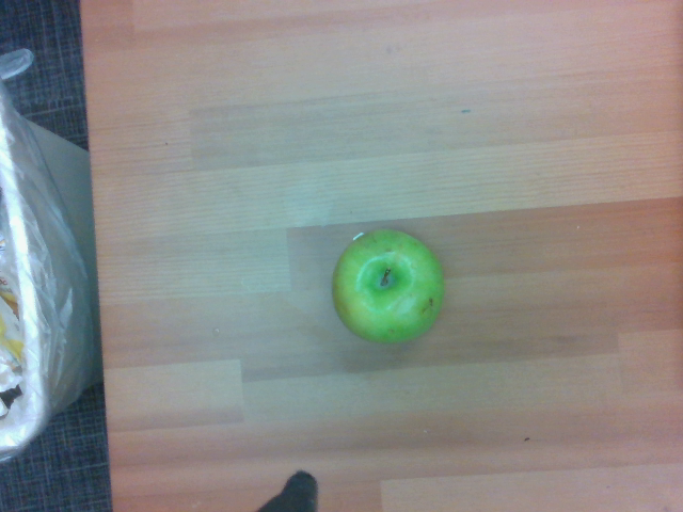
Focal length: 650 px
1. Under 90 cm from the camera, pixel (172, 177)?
yes
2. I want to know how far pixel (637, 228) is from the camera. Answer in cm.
41.2 cm
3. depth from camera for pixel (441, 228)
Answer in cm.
41.5 cm
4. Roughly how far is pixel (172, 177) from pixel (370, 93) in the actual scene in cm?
14.0 cm
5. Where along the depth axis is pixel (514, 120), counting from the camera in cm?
41.6 cm
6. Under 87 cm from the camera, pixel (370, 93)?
yes
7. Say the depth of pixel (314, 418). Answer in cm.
41.2 cm
